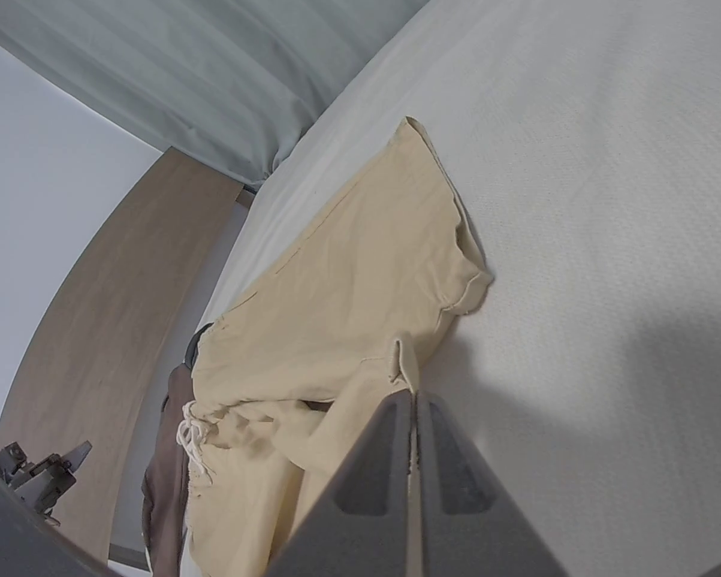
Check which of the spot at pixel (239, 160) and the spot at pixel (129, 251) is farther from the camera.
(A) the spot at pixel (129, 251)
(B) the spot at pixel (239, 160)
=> B
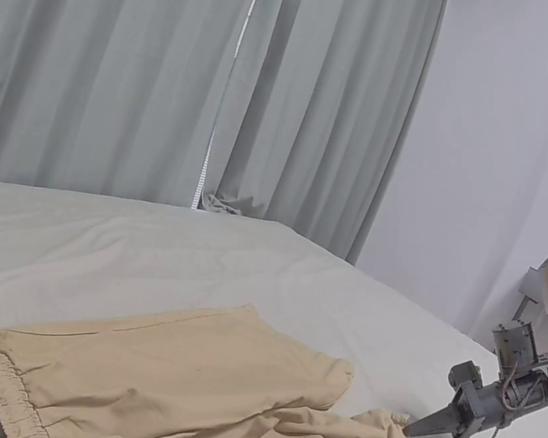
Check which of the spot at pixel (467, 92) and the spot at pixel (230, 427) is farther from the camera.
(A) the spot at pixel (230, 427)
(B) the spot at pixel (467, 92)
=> B
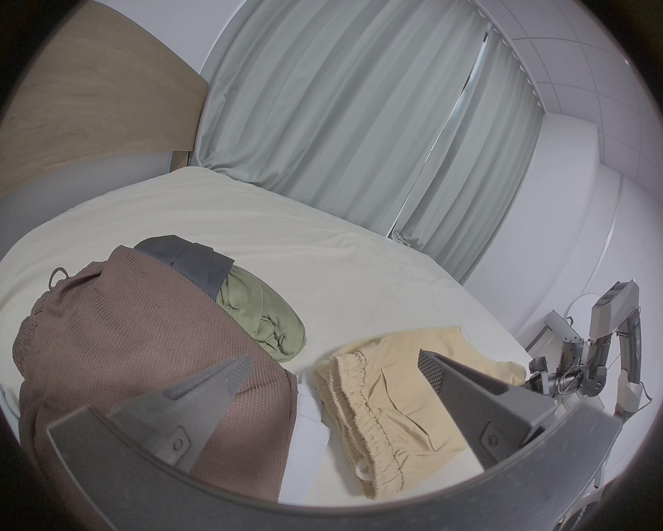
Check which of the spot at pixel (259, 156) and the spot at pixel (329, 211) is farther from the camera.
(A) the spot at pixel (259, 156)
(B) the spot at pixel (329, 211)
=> B
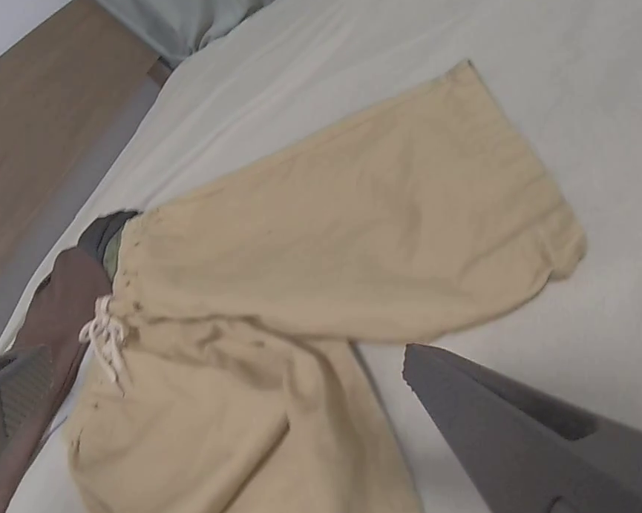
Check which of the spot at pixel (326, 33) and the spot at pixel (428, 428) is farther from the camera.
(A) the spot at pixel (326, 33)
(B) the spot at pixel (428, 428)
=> A
